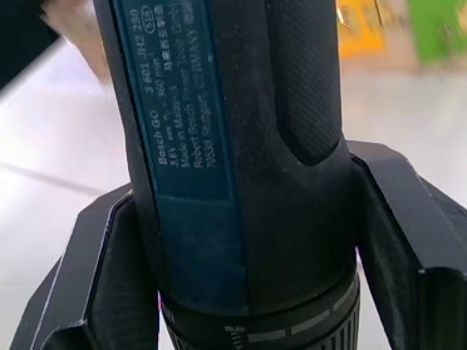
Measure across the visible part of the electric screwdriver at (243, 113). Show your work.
Actual size: about 3.1 cm
Opposite edges: (124, 125), (339, 105)
Apparent size = sqrt((339 - 124)^2 + (125 - 105)^2) = 216 px
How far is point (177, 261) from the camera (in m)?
0.076
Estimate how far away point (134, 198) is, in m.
0.079
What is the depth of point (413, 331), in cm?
6.3
